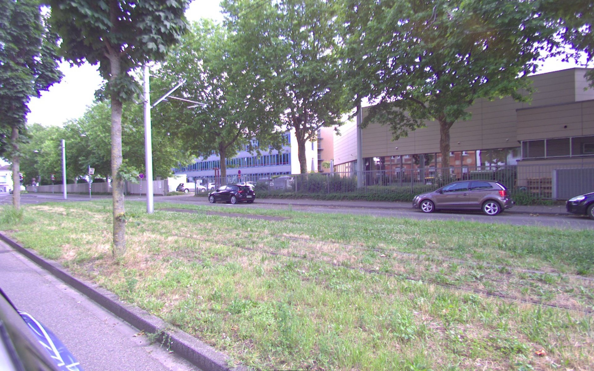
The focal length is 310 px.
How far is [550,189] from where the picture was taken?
16.7 m

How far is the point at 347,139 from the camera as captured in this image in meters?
34.5

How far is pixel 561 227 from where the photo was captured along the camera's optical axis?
8.25m

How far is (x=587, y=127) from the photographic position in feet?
52.4

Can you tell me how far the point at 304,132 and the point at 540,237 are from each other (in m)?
19.8

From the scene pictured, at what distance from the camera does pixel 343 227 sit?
30.5ft

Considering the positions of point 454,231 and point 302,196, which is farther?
point 302,196

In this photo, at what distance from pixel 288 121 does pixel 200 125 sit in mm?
8661

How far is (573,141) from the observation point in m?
19.6

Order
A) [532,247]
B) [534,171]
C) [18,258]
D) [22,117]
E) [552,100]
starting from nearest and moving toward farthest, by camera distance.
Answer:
[532,247] → [18,258] → [22,117] → [534,171] → [552,100]

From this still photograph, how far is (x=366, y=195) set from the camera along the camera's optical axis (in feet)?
67.3

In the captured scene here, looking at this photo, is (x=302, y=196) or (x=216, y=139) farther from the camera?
(x=216, y=139)

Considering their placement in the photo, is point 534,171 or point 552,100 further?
point 552,100

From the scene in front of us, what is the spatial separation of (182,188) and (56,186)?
48575 mm

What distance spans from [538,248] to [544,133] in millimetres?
15520

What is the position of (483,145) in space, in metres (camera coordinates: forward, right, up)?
(22.76, 14.05, 2.80)

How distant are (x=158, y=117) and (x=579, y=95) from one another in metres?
33.4

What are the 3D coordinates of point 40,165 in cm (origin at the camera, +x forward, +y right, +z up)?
(6368, -5192, 378)

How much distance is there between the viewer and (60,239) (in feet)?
26.6

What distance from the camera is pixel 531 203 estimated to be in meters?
14.9

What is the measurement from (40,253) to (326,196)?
17866 mm

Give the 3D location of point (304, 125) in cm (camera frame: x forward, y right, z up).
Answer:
(2503, 96, 461)

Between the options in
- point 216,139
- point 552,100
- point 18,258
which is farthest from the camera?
point 216,139
